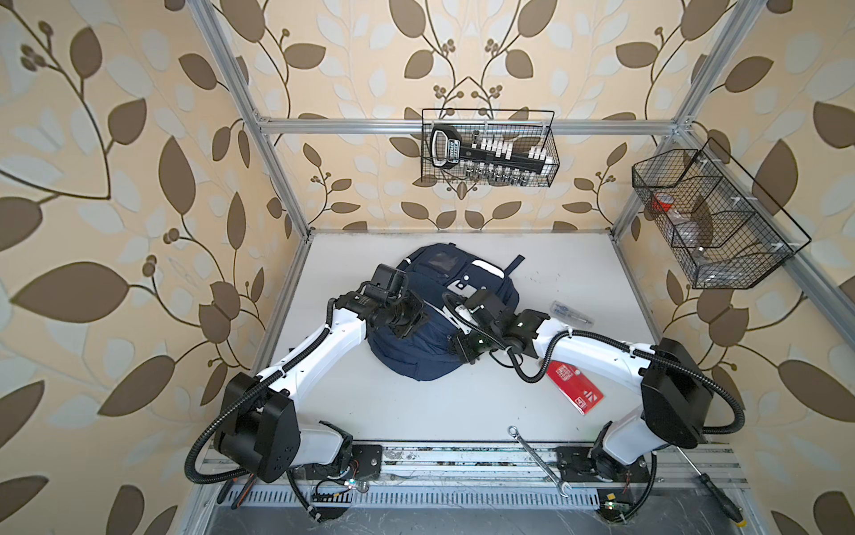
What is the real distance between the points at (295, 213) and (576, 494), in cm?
117.9
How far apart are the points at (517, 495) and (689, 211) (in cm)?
80.8
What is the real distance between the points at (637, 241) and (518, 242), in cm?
41.8
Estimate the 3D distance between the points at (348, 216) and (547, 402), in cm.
90.2
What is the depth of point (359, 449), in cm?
76.6
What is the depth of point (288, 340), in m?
0.97
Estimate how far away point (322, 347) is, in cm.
50.3
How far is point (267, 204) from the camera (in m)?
1.04
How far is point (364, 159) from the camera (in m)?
1.04
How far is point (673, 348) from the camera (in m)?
0.46
